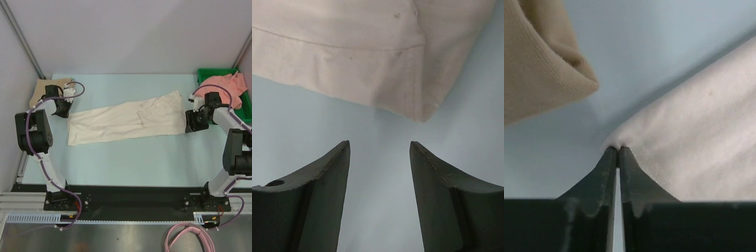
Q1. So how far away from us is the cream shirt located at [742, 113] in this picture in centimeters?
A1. 13.7 centimeters.

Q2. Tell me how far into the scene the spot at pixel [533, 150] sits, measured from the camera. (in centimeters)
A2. 15.8 centimeters.

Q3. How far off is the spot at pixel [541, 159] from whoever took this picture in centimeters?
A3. 15.9 centimeters.

